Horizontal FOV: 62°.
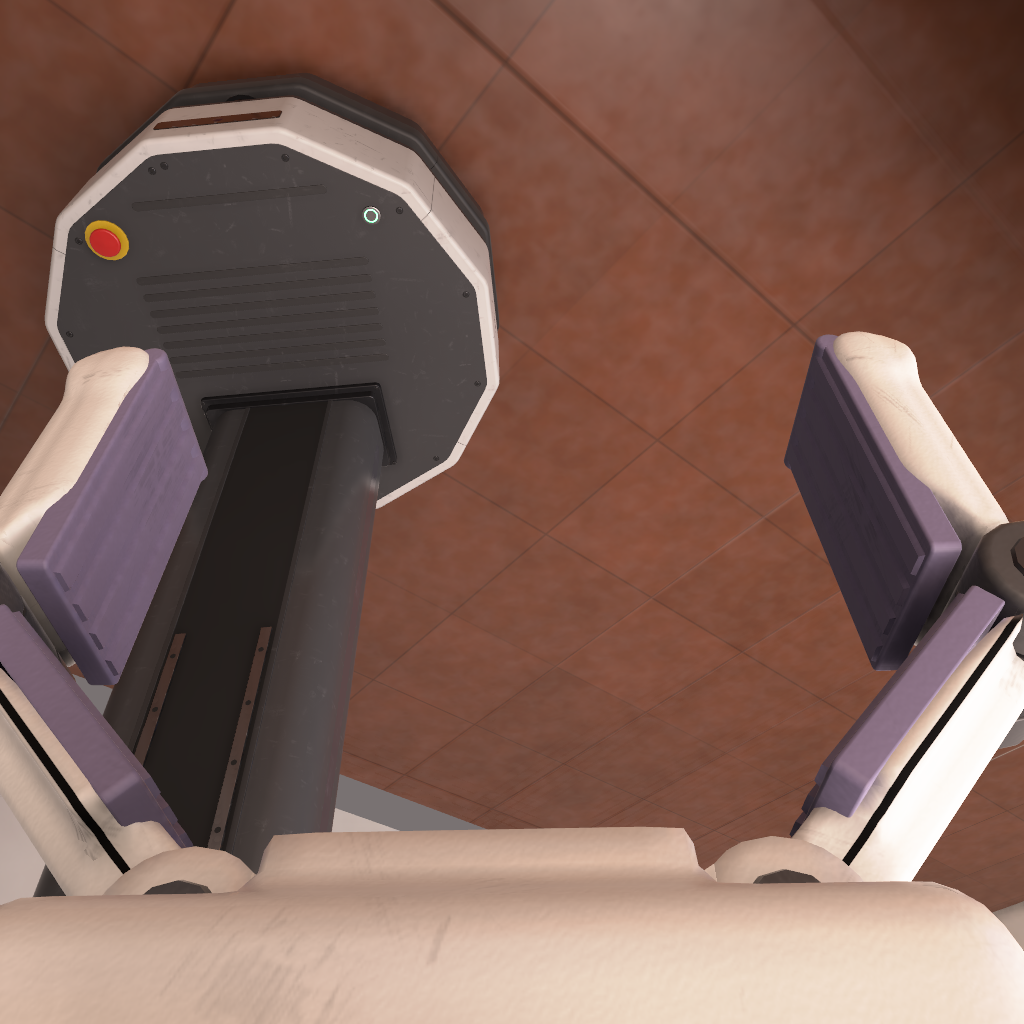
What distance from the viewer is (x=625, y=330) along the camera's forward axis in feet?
4.47

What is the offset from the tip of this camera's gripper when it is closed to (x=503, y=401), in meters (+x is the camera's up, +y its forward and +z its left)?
(0.171, 1.315, 0.011)

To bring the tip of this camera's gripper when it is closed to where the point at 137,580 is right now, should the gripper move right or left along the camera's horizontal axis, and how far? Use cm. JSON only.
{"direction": "left", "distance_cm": 4.9}

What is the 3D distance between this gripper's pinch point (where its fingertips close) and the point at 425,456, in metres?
1.07

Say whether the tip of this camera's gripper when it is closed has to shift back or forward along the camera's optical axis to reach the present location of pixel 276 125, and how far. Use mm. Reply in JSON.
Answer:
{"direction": "forward", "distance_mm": 768}

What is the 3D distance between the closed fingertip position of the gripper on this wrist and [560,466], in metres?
1.42

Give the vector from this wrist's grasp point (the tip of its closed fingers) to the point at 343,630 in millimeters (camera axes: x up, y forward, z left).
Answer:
(-137, 726, 167)

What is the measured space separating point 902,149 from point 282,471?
94.7 cm

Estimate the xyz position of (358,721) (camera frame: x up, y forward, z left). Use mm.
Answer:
(-513, 2086, 376)

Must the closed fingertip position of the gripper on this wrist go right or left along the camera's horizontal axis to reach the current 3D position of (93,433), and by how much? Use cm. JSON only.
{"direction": "left", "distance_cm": 5.2}

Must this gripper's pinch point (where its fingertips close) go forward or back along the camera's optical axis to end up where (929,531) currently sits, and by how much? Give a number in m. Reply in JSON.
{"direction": "back", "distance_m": 0.039}

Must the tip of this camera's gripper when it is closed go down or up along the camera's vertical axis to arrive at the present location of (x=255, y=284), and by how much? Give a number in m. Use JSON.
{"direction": "up", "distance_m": 0.254}

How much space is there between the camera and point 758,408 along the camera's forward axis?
1.47m

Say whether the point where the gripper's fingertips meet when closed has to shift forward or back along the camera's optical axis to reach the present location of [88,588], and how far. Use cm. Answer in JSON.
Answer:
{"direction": "back", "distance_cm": 3.2}

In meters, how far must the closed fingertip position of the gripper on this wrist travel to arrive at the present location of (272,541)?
0.83

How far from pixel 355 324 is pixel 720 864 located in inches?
41.08

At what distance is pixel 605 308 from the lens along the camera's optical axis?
1.33 metres

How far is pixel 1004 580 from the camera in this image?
0.09 metres

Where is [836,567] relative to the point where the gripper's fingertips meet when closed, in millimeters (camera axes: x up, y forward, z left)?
(-25, -15, -49)

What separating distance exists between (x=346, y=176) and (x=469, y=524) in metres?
0.82
